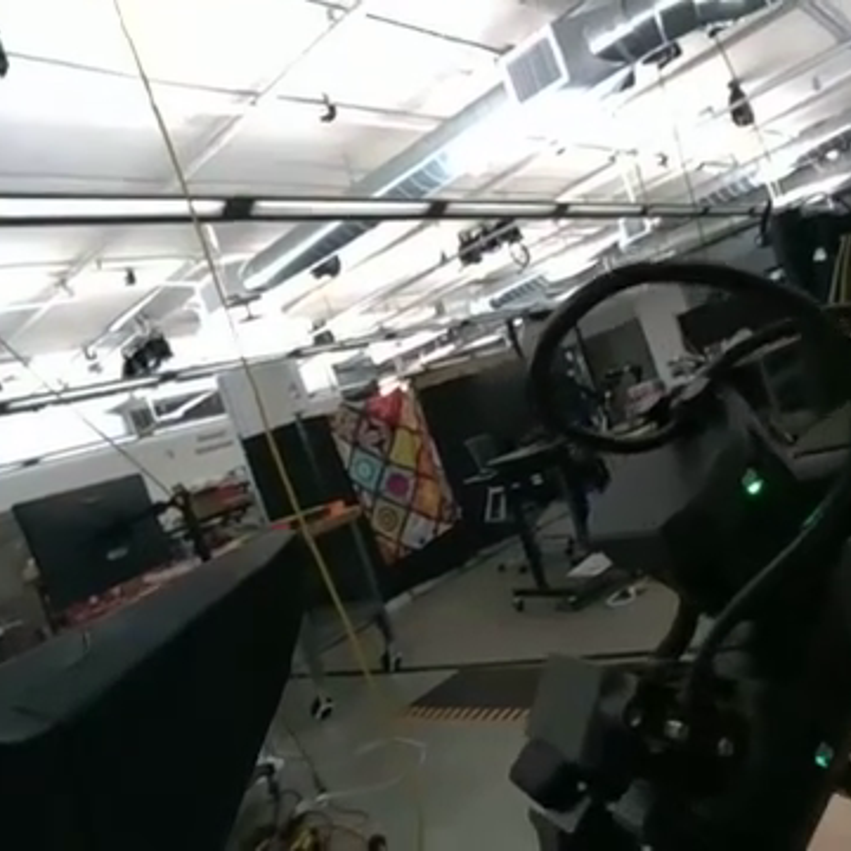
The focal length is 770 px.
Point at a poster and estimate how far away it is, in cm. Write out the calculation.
Pixel: (386, 445)
Edges: (369, 400), (424, 544)
Apparent size = sqrt((424 - 369)^2 + (544 - 400)^2) = 154 px
Real size ≈ 116.2 cm
Depth = focal length * real size / apparent size = 770 * 116.2 / 154 = 581.0 cm
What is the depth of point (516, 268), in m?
5.45
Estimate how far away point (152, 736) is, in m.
0.07
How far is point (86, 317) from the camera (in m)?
4.83
